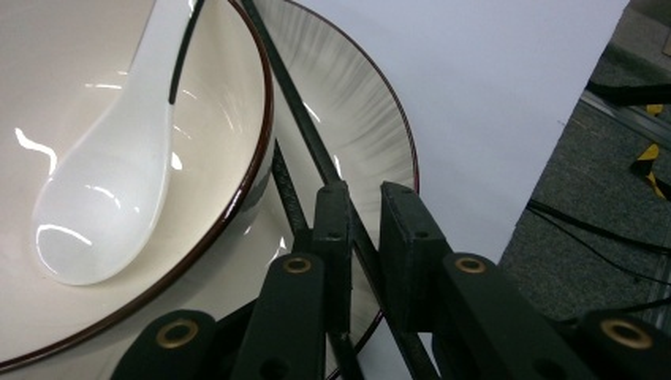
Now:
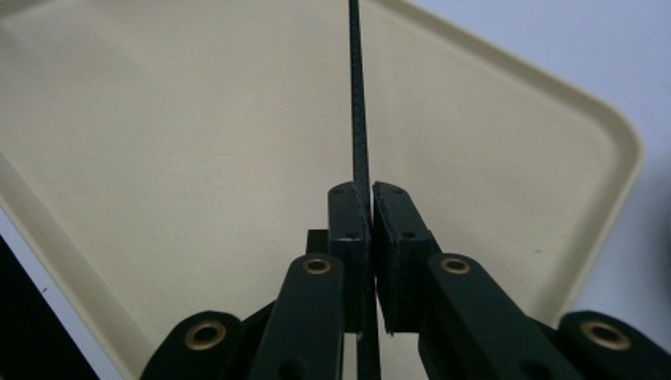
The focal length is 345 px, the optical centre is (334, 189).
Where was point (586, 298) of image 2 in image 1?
out of view
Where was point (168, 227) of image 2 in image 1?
out of view
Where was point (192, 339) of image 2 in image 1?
on the gripper
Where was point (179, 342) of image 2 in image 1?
on the gripper
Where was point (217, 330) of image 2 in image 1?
on the gripper
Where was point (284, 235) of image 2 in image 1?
out of view
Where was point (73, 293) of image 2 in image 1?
out of view
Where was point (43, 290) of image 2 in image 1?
out of view
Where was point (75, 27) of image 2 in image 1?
out of view
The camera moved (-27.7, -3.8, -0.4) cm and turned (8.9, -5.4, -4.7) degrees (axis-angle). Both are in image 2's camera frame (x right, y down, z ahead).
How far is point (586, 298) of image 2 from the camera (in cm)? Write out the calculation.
Same point in image 1: out of view, so can't triangulate
Depth ~ 15.4 cm
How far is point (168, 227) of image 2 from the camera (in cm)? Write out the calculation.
Same point in image 1: out of view, so can't triangulate
Depth ~ 16.6 cm
